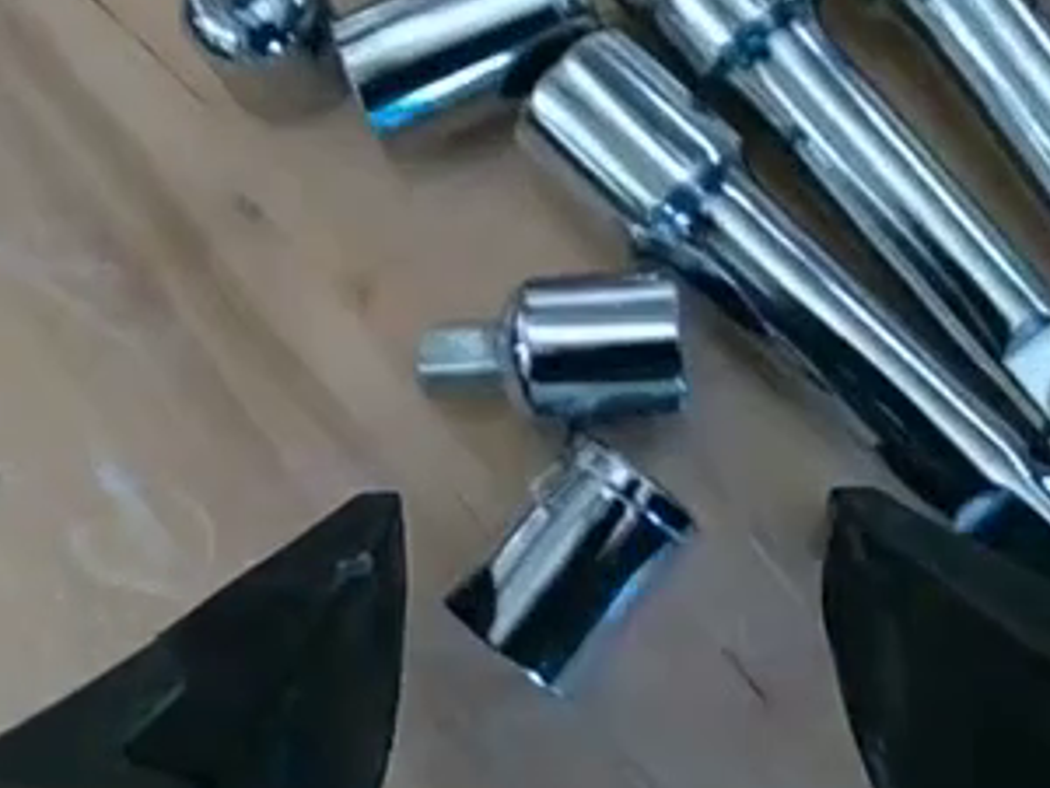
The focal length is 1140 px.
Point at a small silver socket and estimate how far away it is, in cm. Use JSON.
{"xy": [568, 562], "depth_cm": 10.6}
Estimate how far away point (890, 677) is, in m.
0.095
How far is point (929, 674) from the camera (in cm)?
8.7
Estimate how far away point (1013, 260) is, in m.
0.108
